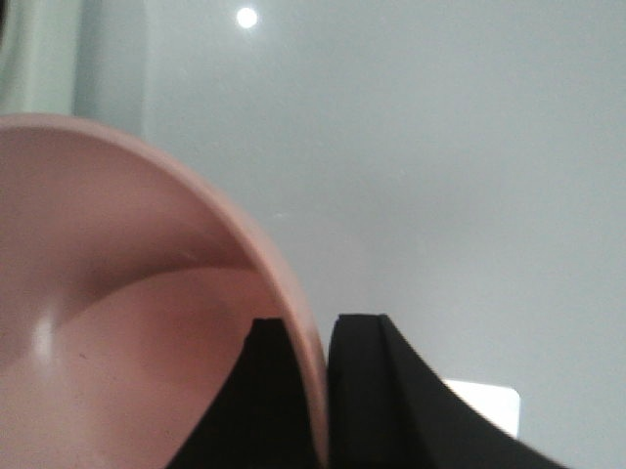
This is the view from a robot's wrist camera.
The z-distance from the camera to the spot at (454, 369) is 22.8 centimetres.
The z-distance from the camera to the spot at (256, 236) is 21.8 centimetres.
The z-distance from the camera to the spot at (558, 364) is 22.2 centimetres.
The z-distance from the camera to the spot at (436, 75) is 24.0 centimetres.
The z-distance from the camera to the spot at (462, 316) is 22.9 centimetres.
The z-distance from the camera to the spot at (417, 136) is 23.8 centimetres.
